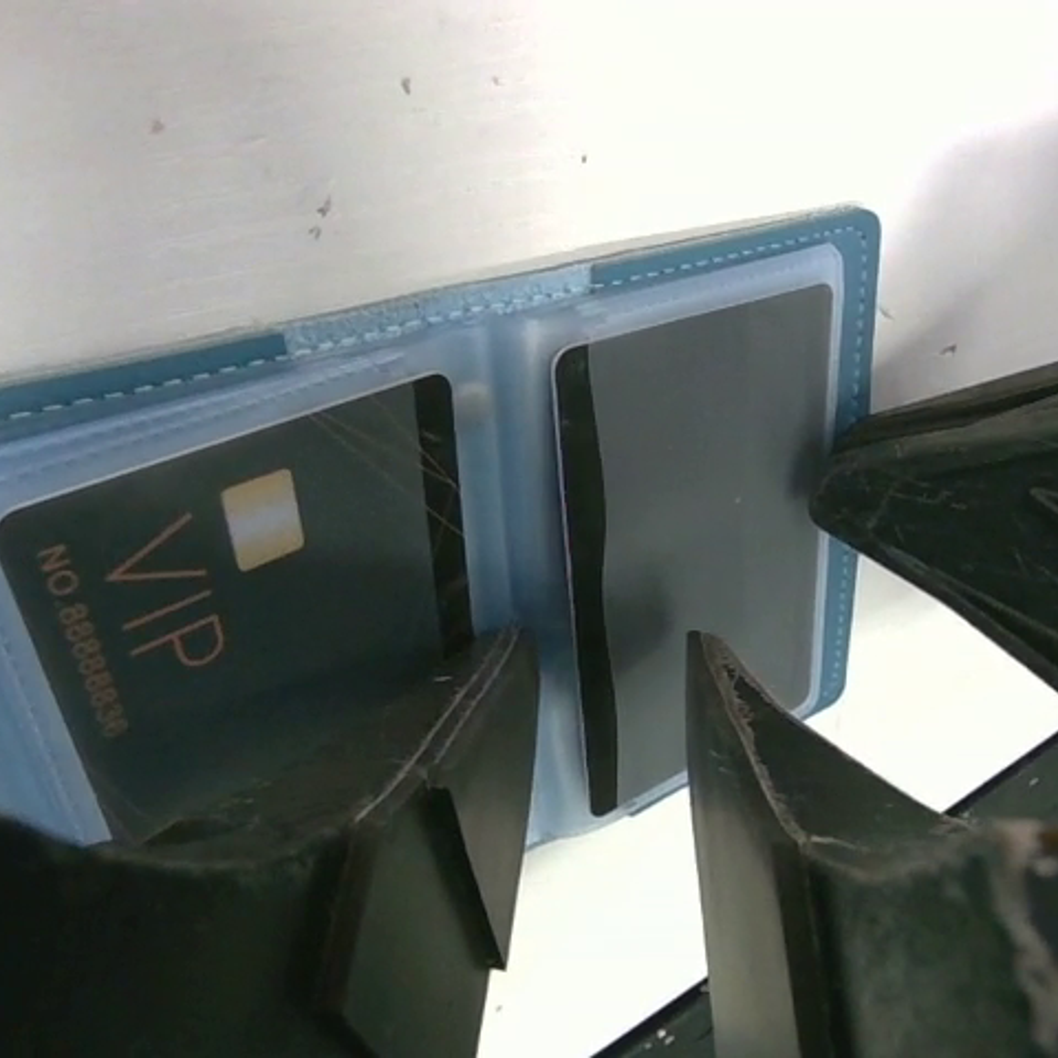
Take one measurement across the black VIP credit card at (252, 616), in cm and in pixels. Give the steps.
True size ≈ 5.2 cm
Edge pixels: (52, 683), (459, 547)
Size in pixels = √((459 - 52)² + (683 - 547)²) = 429 px
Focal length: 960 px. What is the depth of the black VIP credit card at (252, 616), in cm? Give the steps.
Depth = focal length · true size / size in pixels = 960 · 5.2 / 429 = 11.6 cm
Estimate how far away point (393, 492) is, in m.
0.126
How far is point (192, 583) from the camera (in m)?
0.115
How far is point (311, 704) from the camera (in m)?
0.130
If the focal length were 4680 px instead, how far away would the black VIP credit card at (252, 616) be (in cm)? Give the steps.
Depth = focal length · true size / size in pixels = 4680 · 5.2 / 429 = 56.7 cm
